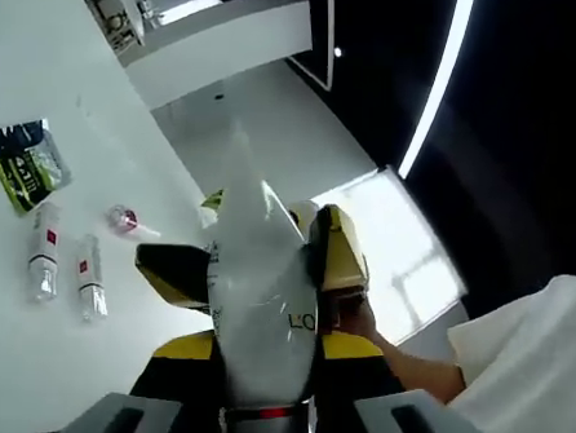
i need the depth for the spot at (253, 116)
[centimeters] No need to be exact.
About 339 centimeters

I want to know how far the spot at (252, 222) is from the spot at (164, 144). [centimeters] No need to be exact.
About 130 centimeters

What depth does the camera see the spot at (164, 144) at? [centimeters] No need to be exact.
About 121 centimeters

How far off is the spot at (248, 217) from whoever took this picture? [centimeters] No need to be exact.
About 11 centimeters

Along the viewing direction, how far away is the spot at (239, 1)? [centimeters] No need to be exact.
About 239 centimeters

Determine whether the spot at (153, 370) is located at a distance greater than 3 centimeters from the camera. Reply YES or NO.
YES

